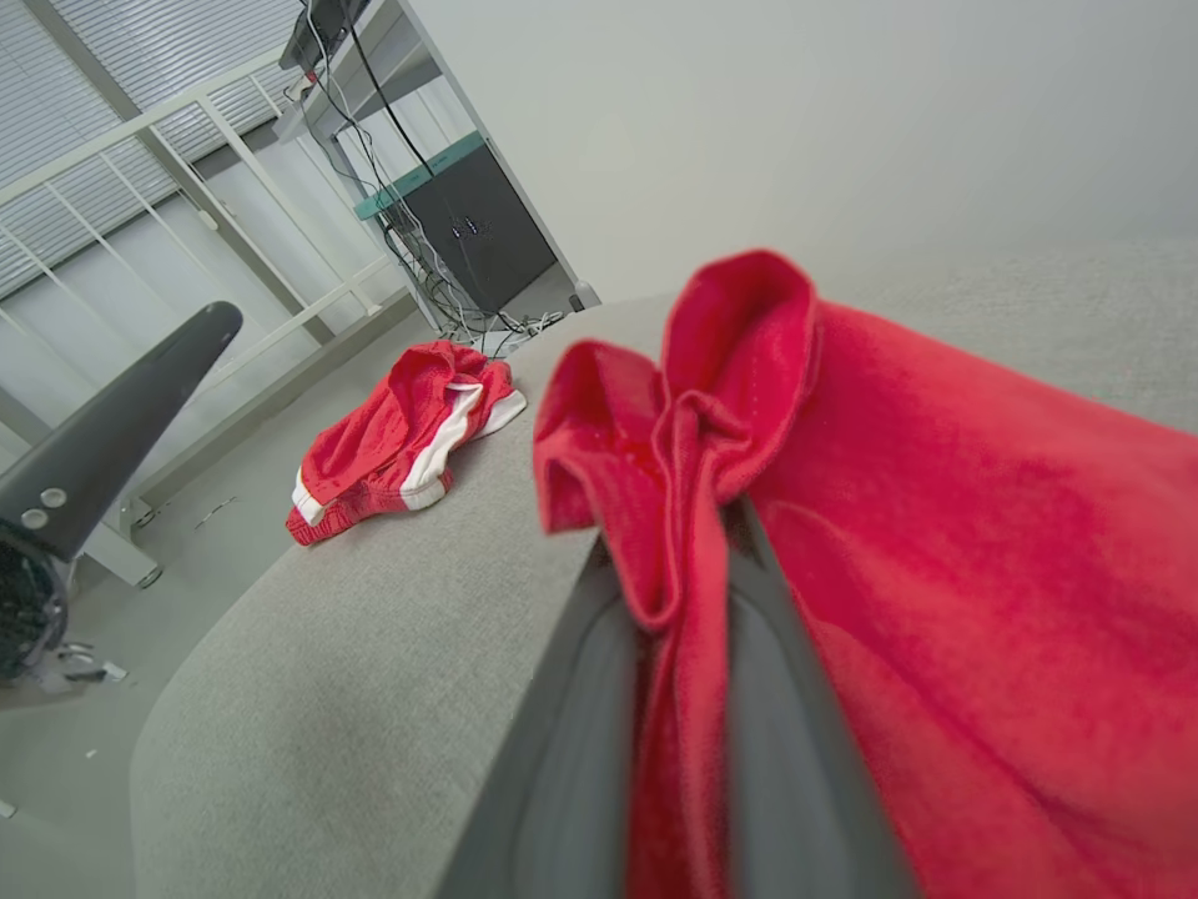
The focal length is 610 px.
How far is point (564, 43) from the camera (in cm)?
73.9
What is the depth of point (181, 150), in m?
2.381
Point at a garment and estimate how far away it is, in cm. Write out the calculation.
Pixel: (446, 397)
Endpoints: (300, 542), (489, 361)
Span in the image = √((489 − 300)² + (542 − 361)²) = 262 px
Actual span ≈ 18.0 cm
Depth = focal length × actual span / span in the image = 610 × 18.0 / 262 = 41.9 cm
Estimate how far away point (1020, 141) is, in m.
0.510
